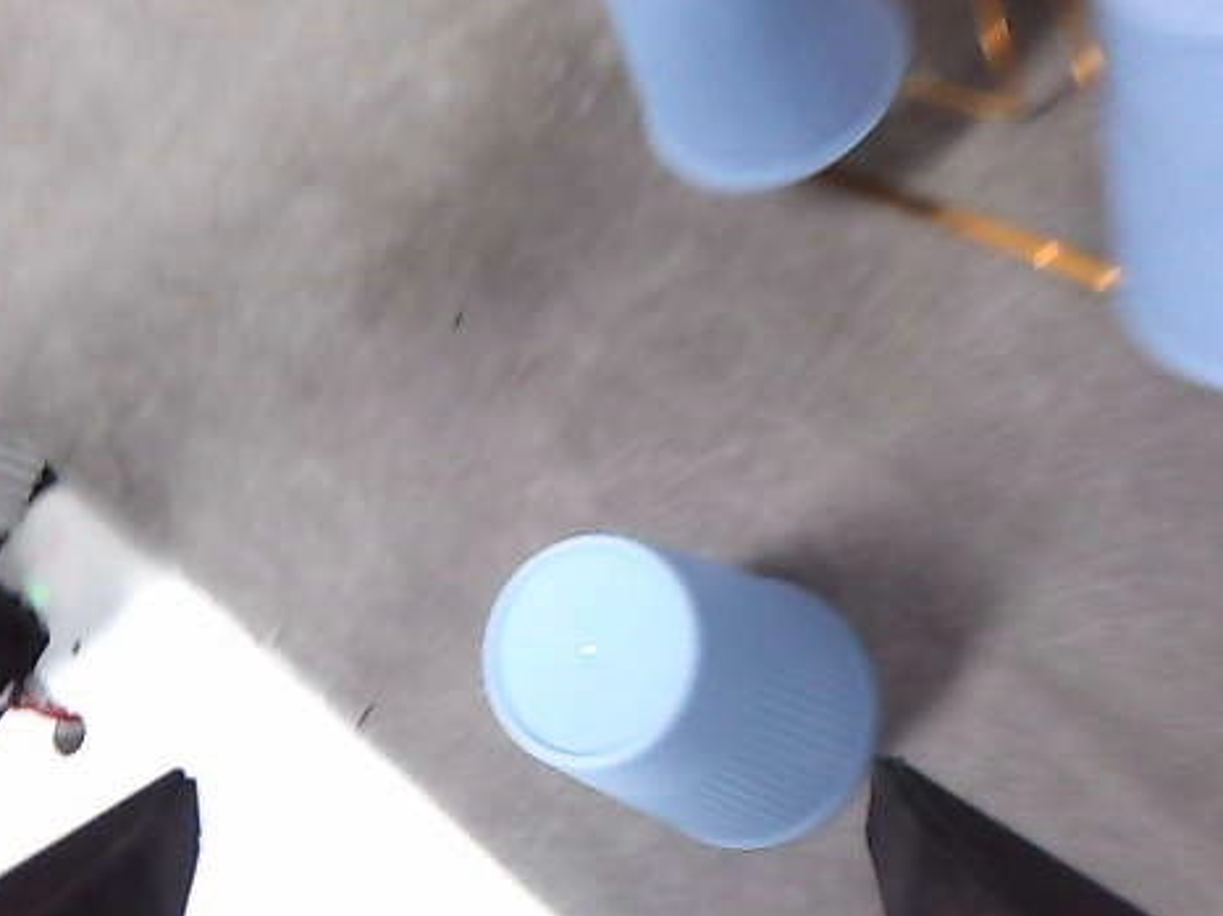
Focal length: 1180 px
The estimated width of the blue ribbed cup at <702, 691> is 7 cm.
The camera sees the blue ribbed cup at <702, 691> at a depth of 27 cm.
